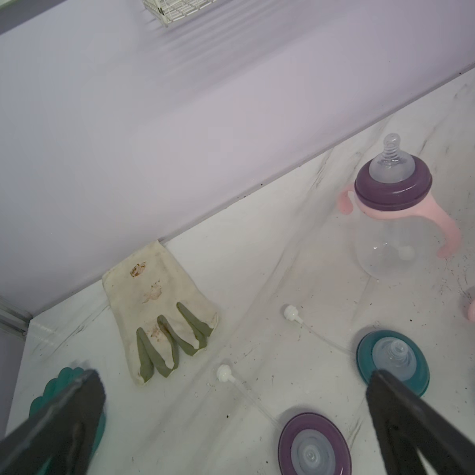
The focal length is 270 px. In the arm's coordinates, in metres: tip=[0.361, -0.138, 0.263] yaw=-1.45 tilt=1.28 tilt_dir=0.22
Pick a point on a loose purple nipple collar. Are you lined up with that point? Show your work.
Loose purple nipple collar: pixel (314, 448)
Going straight down, the gripper lands at: (320, 472)
Error right in the image ≈ 0.001 m
Error up in the image ≈ 0.014 m
Image right, in the arm's axes = (cos(yaw), sin(yaw)) = (cos(-1.45), sin(-1.45)) = (0.121, -0.993)
Image up, in the arm's axes = (-sin(yaw), cos(yaw)) = (0.993, 0.121)
Move = error right × image right + error up × image up = 0.001 × (0.121, -0.993) + 0.014 × (0.993, 0.121) = (0.014, 0.001) m
Target = tip + move = (0.361, -0.138) + (0.014, 0.001) = (0.375, -0.137) m
Distance to move = √(0.014² + 0.001²) = 0.014 m
Lined up (within 0.02 m)? 0.014 < 0.02, so yes
